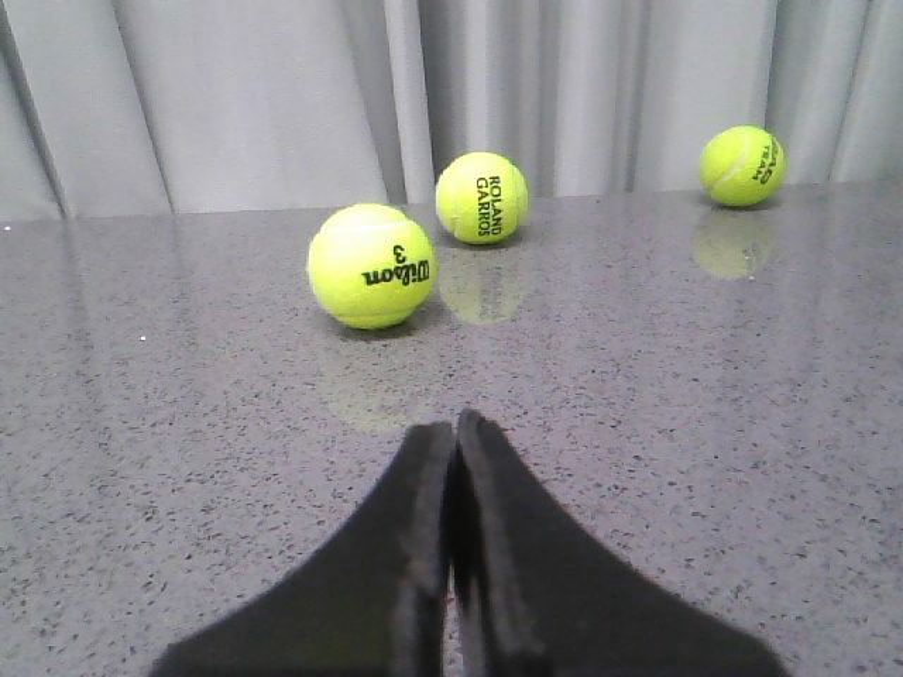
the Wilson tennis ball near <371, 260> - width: 6 centimetres
